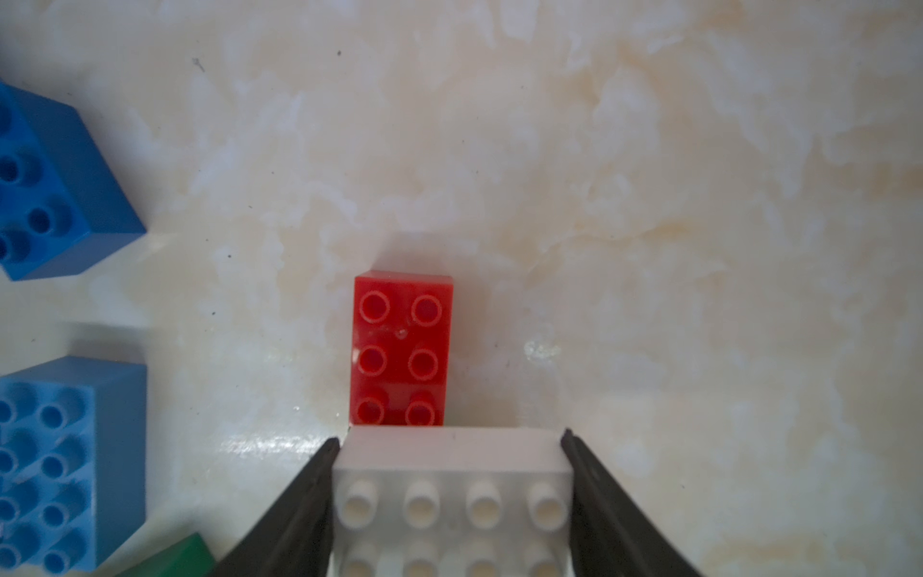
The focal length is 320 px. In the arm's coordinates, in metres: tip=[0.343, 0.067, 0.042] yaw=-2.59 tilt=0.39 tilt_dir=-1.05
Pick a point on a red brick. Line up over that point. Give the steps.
Red brick: at (402, 349)
Where the gripper would land: (453, 463)
Gap right in the image ≈ -0.016 m
Gap up in the image ≈ 0.030 m
Image right, in the arm's axes = (cos(yaw), sin(yaw)) = (cos(-2.59), sin(-2.59)) = (-0.852, -0.524)
Image up, in the arm's axes = (-sin(yaw), cos(yaw)) = (0.524, -0.852)
Move = gap right * image right + gap up * image up = -0.016 * (-0.852, -0.524) + 0.030 * (0.524, -0.852) = (0.029, -0.017) m
Target = tip + move = (0.343, 0.067) + (0.029, -0.017) = (0.372, 0.050) m
Distance to move = sqrt(0.029^2 + (-0.017)^2) = 0.034 m
Lined up to begin with (within 0.02 m)? 0.034 >= 0.02, so no
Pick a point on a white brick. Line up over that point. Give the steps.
White brick: at (451, 480)
Where the gripper would land: (453, 463)
Gap right in the image ≈ 0.000 m
Gap up in the image ≈ 0.009 m (measured in the arm's xy plane; from this camera angle, the point appears below the landing spot)
Image right, in the arm's axes = (cos(yaw), sin(yaw)) = (cos(-2.59), sin(-2.59)) = (-0.852, -0.524)
Image up, in the arm's axes = (-sin(yaw), cos(yaw)) = (0.524, -0.852)
Move = gap right * image right + gap up * image up = 0.000 * (-0.852, -0.524) + 0.009 * (0.524, -0.852) = (0.005, -0.008) m
Target = tip + move = (0.343, 0.067) + (0.005, -0.008) = (0.348, 0.059) m
Distance to move = sqrt(0.005^2 + (-0.008)^2) = 0.009 m
Lined up to begin with (within 0.02 m)? 0.009 < 0.02, so yes
